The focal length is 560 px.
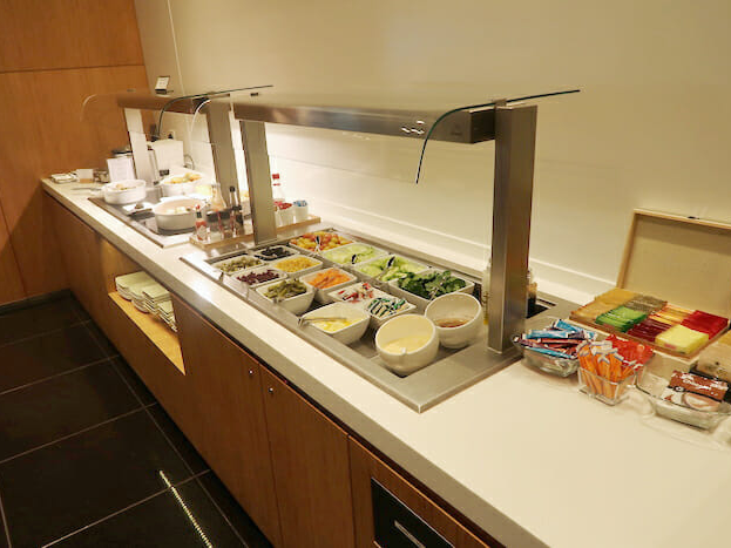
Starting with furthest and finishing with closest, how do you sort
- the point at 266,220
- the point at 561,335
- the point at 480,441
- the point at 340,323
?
the point at 266,220 → the point at 340,323 → the point at 561,335 → the point at 480,441

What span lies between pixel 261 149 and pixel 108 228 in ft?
2.77

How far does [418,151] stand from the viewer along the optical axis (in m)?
1.14

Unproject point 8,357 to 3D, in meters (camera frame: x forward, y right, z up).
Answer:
(2.89, -1.83, -0.43)

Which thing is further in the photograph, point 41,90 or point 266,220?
point 41,90

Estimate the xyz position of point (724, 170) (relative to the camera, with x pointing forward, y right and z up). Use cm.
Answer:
(111, 72, 21)

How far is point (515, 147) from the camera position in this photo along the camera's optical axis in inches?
40.0

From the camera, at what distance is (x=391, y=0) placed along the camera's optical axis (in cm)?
172

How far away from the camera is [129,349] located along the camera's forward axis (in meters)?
2.44

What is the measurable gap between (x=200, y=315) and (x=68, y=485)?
92cm

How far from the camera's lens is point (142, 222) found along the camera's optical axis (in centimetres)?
228

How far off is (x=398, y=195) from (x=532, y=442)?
118cm

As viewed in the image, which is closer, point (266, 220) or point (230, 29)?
point (266, 220)

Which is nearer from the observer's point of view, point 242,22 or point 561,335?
point 561,335

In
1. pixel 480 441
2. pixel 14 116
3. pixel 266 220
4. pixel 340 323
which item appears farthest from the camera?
pixel 14 116

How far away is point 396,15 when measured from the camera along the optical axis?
5.63ft

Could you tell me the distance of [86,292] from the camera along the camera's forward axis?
3086mm

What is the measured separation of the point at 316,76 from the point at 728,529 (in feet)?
6.20

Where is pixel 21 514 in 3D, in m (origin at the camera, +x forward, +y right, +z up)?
(1.86, -1.14, -0.80)

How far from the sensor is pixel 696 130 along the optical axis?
44.6 inches

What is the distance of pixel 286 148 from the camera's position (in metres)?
2.40

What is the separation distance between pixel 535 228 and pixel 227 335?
873 millimetres

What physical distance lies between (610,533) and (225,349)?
1033 mm
